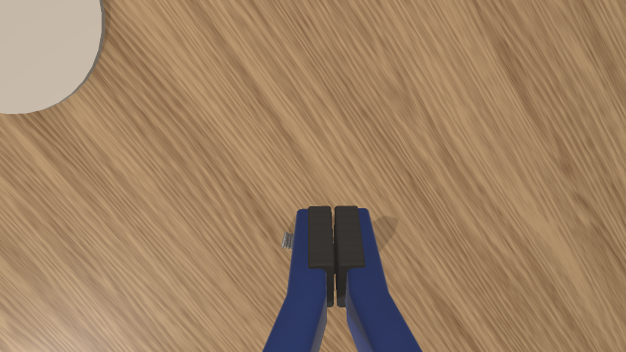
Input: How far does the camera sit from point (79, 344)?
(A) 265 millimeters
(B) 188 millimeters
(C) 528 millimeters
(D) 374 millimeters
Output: A
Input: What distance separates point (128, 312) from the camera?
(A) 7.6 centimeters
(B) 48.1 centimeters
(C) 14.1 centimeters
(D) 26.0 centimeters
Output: D
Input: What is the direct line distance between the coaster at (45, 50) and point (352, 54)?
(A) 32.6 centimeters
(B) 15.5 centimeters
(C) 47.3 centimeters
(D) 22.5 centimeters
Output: B
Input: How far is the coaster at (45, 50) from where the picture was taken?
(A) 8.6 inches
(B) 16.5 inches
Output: A
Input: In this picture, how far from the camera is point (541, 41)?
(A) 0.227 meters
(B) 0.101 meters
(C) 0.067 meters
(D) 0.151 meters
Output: A
